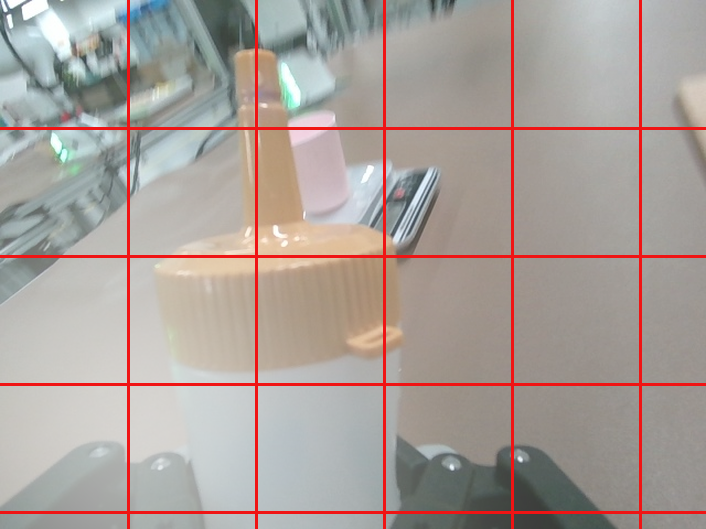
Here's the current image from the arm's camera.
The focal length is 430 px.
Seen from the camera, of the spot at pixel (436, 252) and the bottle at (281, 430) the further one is the spot at pixel (436, 252).
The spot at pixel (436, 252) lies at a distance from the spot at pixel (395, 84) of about 62.4 cm.
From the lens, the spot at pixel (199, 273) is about 8.9 cm away.
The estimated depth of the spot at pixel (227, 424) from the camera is 9.4 cm.
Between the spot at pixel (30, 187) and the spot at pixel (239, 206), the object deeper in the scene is the spot at pixel (30, 187).
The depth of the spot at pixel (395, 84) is 89.8 cm.
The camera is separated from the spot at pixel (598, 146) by 45.1 cm.
